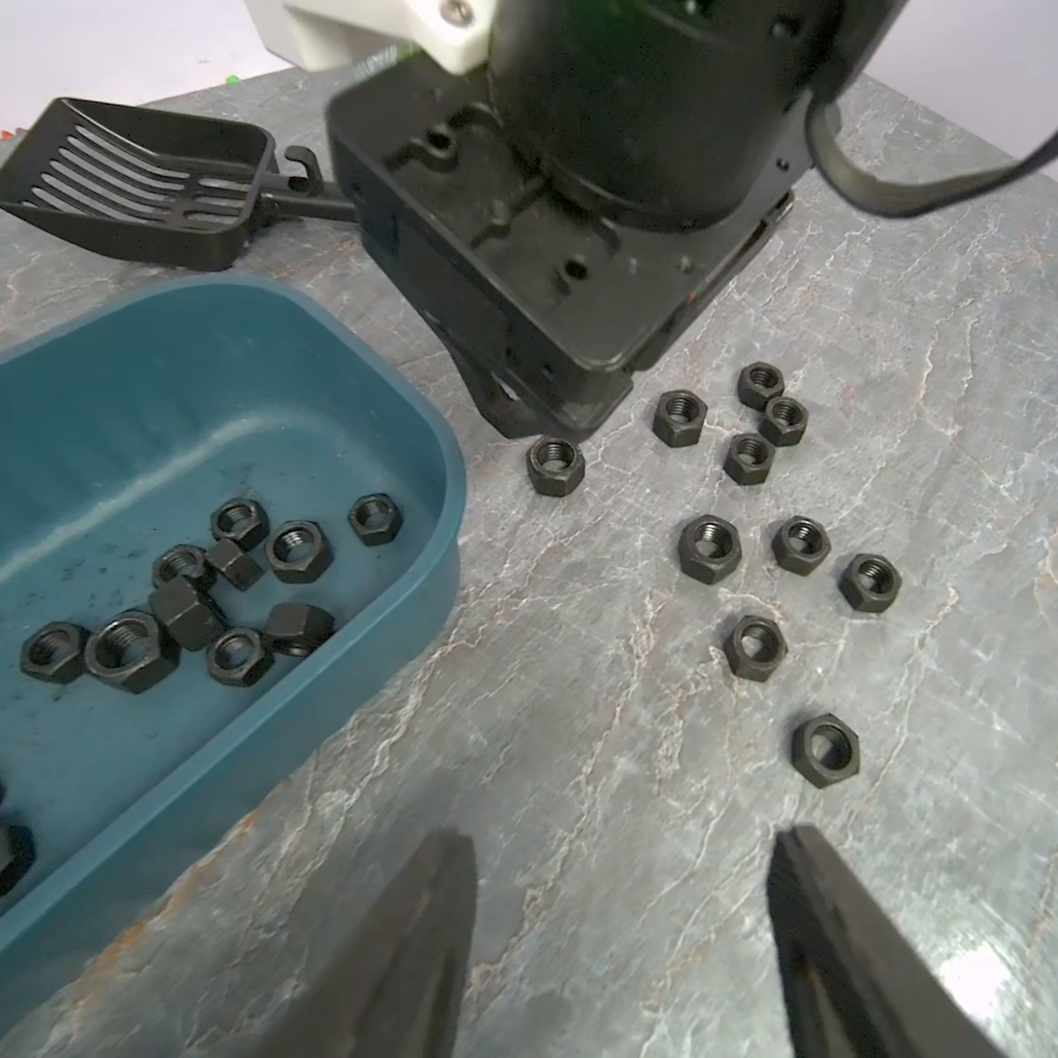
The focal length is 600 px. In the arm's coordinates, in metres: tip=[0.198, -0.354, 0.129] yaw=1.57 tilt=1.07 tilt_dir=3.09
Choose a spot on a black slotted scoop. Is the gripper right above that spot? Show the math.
Black slotted scoop: pixel (126, 183)
Where the gripper would land: (583, 905)
Offset right in the image ≈ -0.269 m
Offset up in the image ≈ 0.330 m
Image right, in the arm's axes = (cos(yaw), sin(yaw)) = (cos(1.57), sin(1.57)) = (0.001, 1.000)
Image up, in the arm's axes = (-sin(yaw), cos(yaw)) = (-1.000, 0.001)
Move = offset right * image right + offset up * image up = -0.269 * (0.001, 1.000) + 0.330 * (-1.000, 0.001) = (-0.330, -0.269) m
New position = tip + move = (0.198, -0.354) + (-0.330, -0.269) = (-0.132, -0.623) m
Length of the move = sqrt((-0.330)^2 + (-0.269)^2) = 0.426 m
Lined up (within 0.02 m)? 0.426 >= 0.02, so no
